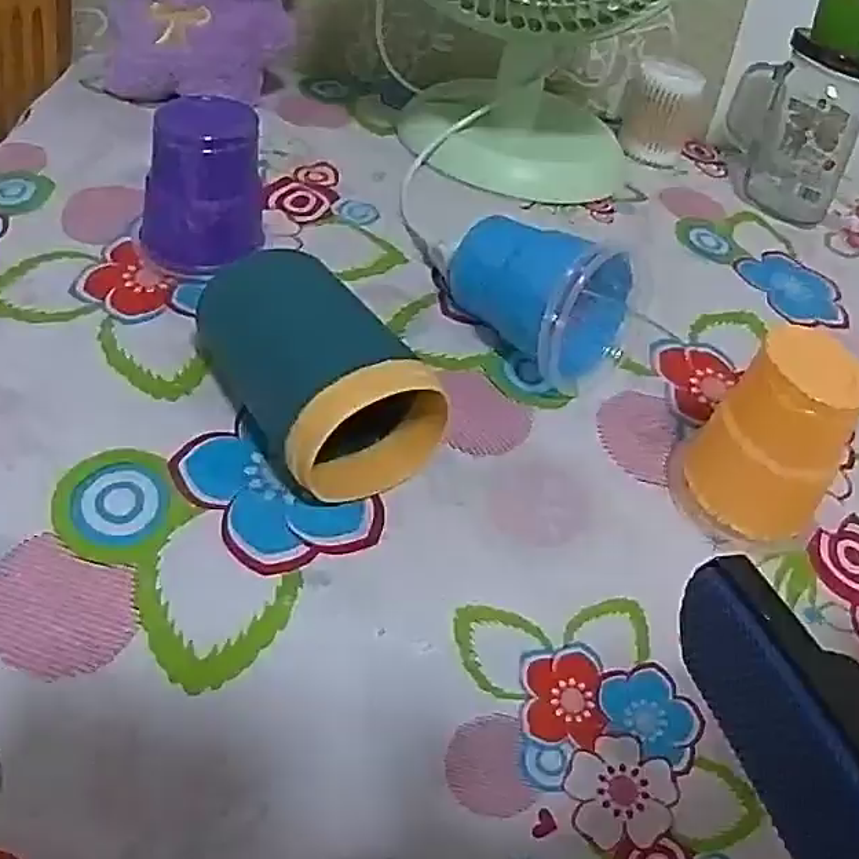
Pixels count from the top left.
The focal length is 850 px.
Working right-to-left across the frame, which of the green lid and the dark teal cup at <315, 372> gets handled last, the green lid or the dark teal cup at <315, 372>? the dark teal cup
Suppose the green lid stays put and the blue cup at <538, 296> is blown away from it. Would the blue cup at <538, 296> drift to the right in the photo? no
If the blue cup at <538, 296> were shoved straight away from the orange cup at <779, 431>, which way would it slide in the camera's view, right or left? left
If they were matching objects, which would take up more pixels in this wrist-camera shot, the green lid or the dark teal cup at <315, 372>? the dark teal cup
If an editor dragged the two together until they overlapped, respecting occlusion by depth, which of the green lid or the orange cup at <779, 431> would get covered? the green lid
Sliding the camera sideways to get the purple cup at <197, 185> out of the shot quickest, which way should it move, left or right? right
